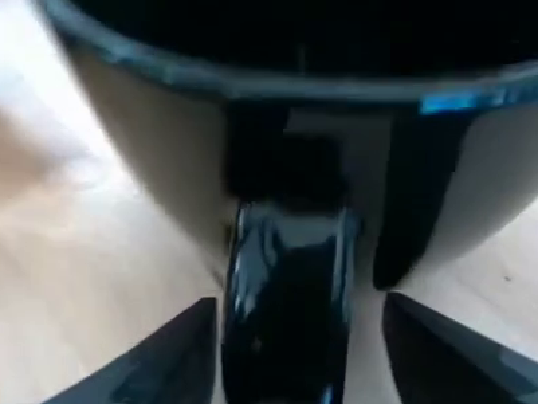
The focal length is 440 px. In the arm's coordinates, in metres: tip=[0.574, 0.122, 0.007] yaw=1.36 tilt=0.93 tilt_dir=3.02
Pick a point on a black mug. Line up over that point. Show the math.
Black mug: at (383, 132)
Spot straight below the gripper: (303, 315)
Error right in the image ~ 0.013 m
Error up in the image ~ -0.002 m
Image right, in the arm's axes = (cos(yaw), sin(yaw)) = (cos(1.36), sin(1.36)) = (0.209, 0.978)
Image up, in the arm's axes = (-sin(yaw), cos(yaw)) = (-0.978, 0.209)
Move = error right * image right + error up * image up = 0.013 * (0.209, 0.978) + (-0.002) * (-0.978, 0.209) = (0.005, 0.012) m
New position = tip + move = (0.574, 0.122) + (0.005, 0.012) = (0.579, 0.134) m
Length of the move = sqrt(0.005**2 + 0.012**2) = 0.013 m
Already lined up (within 0.02 m)? 0.013 < 0.02, so yes
